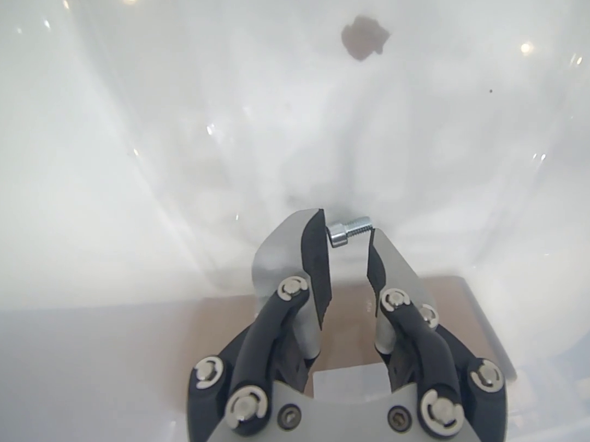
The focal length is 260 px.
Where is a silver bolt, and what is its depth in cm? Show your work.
Pixel: (339, 232)
Edge pixels: (329, 237), (372, 222)
Size in pixels = √((372 − 329)² + (237 − 222)²) = 46 px
Actual size ≈ 2.3 cm
Depth = focal length × actual size ÷ size in pixels = 260 × 2.3 ÷ 46 = 13.0 cm
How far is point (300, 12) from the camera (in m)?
0.072
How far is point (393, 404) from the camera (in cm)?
6.1
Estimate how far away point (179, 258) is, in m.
0.131
